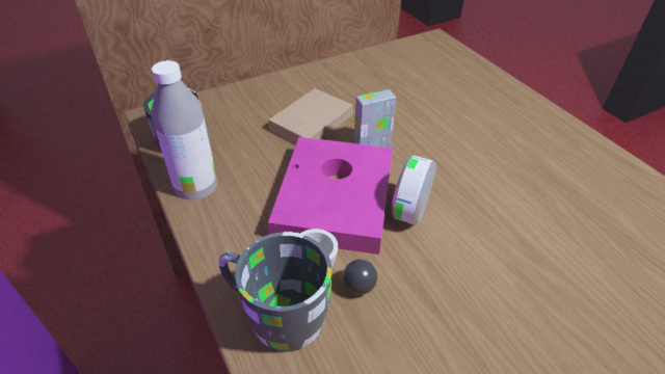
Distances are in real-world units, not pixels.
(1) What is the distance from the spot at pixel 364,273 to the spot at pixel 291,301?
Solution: 3 inches
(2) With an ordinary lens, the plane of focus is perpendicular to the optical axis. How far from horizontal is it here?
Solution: 46°
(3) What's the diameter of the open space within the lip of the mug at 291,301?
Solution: 3 inches
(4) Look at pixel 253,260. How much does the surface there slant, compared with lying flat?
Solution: 89°
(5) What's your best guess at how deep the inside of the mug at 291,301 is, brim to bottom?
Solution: 3 inches
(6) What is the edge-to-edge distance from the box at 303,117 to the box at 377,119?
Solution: 2 inches
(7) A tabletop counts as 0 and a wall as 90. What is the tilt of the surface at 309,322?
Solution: 86°
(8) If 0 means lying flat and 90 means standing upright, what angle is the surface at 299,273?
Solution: 83°
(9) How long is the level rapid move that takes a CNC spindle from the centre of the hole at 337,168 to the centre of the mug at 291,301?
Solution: 9 inches
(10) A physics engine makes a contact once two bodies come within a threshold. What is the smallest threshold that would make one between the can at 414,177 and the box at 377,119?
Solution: 4 inches
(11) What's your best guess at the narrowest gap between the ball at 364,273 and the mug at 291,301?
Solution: 1 inch
